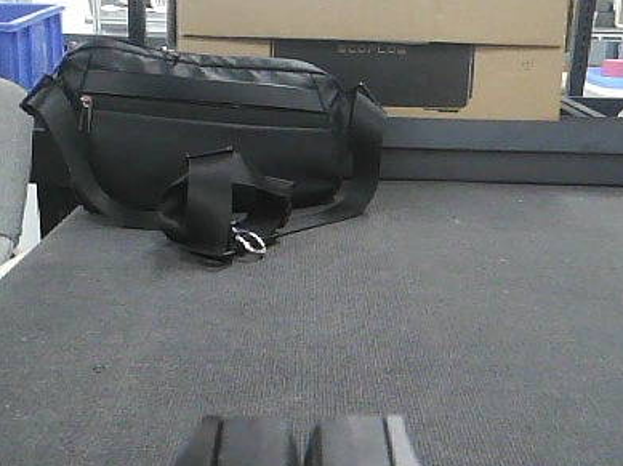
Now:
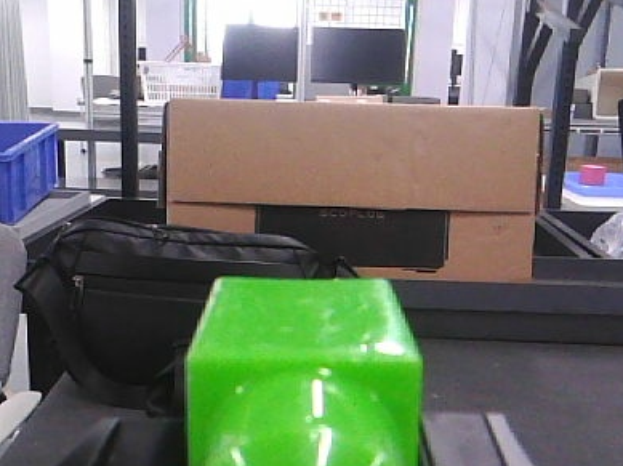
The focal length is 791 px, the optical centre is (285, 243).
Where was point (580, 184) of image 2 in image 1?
[603, 77]
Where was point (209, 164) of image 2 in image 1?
out of view
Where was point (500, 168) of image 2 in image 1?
out of view
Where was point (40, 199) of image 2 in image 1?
hidden
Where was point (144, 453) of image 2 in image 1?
on the gripper
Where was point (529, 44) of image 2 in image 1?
out of view
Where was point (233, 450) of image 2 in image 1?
out of view
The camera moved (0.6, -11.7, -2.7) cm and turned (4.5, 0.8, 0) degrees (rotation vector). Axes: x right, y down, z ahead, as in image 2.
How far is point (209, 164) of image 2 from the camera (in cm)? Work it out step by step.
Same point in image 1: out of view, so can't triangulate
Estimated depth ~ 95.8 cm
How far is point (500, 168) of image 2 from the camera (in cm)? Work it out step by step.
Same point in image 1: out of view, so can't triangulate
Estimated depth ~ 95.9 cm
